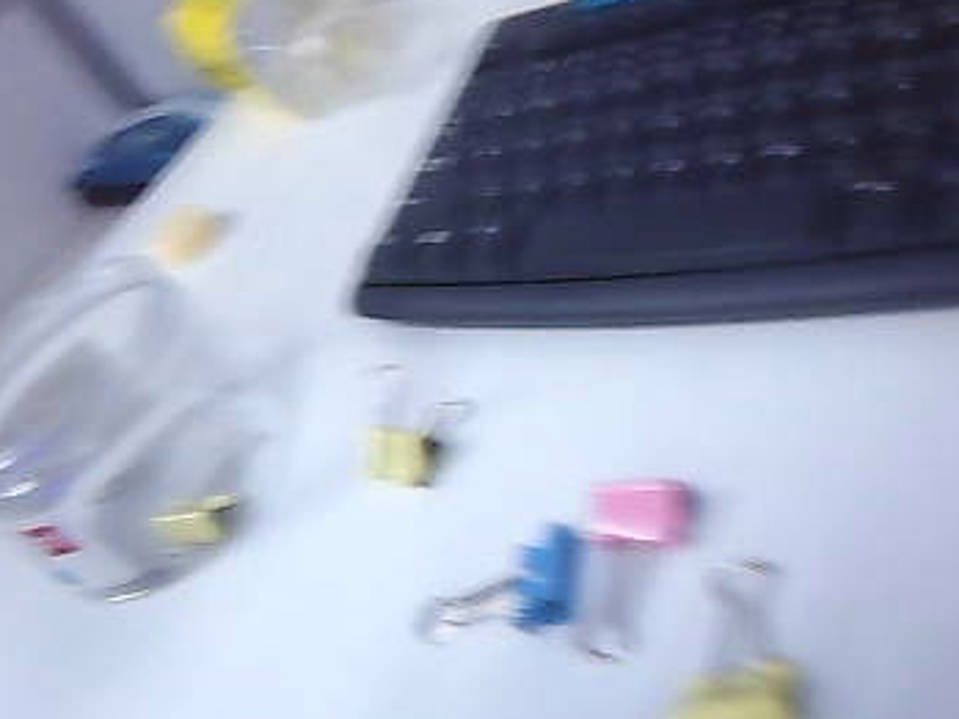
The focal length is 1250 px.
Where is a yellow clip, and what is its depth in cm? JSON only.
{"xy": [199, 524], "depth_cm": 41.0}
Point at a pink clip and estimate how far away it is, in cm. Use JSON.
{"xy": [635, 511], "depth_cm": 31.2}
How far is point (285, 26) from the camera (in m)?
0.600
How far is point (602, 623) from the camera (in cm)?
30.4
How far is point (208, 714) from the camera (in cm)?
36.0
